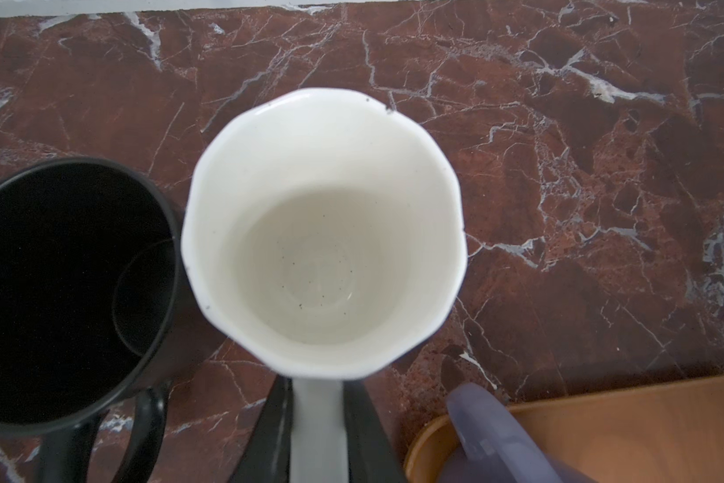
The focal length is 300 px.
Question: How far should I advance the hand so its fingertips are level with the black mug?
Answer: about 43 millimeters

Question: Is the black mug on the left or right of the gripper as seen in the photo?
Answer: left

